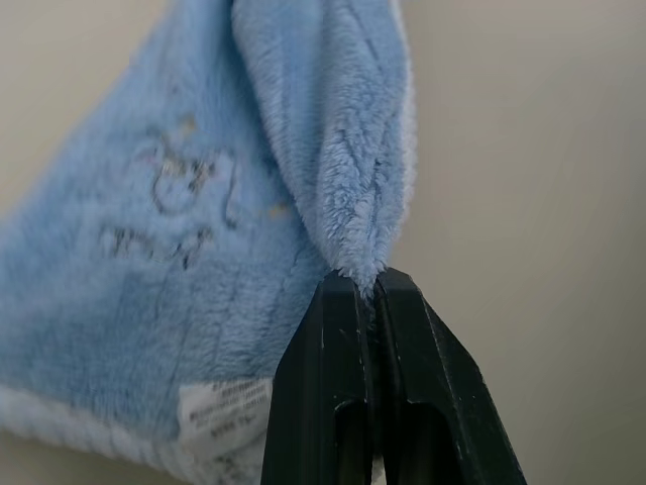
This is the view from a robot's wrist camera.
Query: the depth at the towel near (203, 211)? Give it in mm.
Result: 114 mm.
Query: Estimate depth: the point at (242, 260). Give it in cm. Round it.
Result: 11 cm.
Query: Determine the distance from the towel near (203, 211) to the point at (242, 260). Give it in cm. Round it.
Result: 2 cm.
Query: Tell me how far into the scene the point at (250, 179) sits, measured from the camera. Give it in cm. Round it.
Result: 12 cm.
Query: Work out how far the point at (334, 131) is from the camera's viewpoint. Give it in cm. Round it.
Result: 10 cm.
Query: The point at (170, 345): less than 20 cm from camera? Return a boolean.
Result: True
